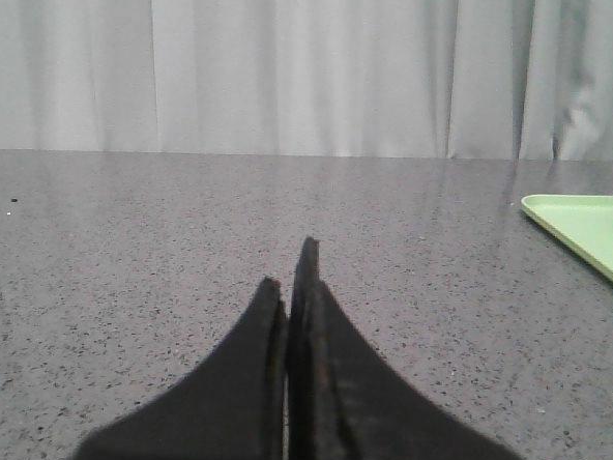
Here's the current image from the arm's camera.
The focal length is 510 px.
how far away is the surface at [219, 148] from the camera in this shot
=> 758 mm
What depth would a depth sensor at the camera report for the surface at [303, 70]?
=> 720 mm
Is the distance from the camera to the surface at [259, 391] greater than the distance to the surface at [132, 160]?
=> no
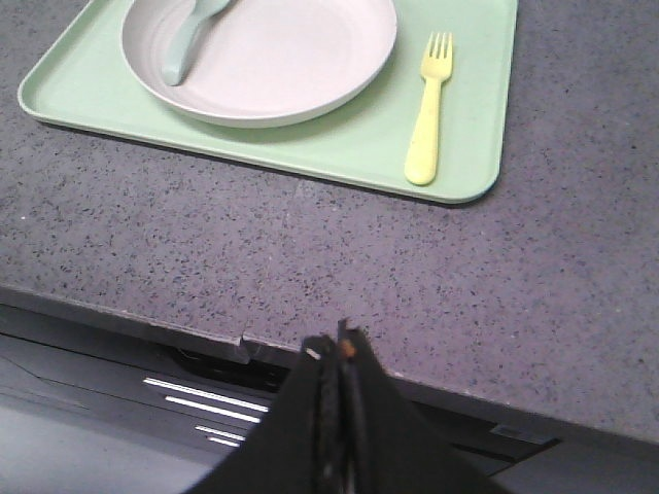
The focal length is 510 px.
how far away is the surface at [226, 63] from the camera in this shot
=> 431 mm
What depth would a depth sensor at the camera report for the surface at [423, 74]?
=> 418 mm
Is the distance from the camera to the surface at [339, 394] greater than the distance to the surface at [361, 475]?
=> yes
